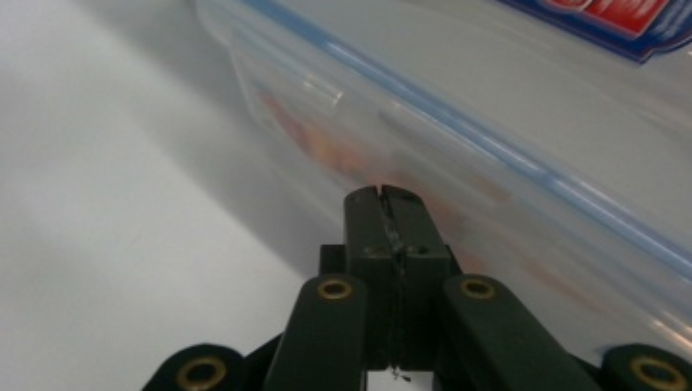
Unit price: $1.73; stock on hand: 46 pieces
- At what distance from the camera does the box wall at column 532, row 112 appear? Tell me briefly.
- Estimated at 7.5 inches.
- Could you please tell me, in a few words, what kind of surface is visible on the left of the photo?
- A plain, whitish surface
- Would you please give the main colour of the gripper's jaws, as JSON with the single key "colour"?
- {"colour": "black"}
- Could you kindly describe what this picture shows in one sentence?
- A black gripper is next to the side of a clear plastic container with a blue-tinted rim, with part of a blue and red item visible at the top right.
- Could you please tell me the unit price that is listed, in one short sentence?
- The unit price is $1.73.
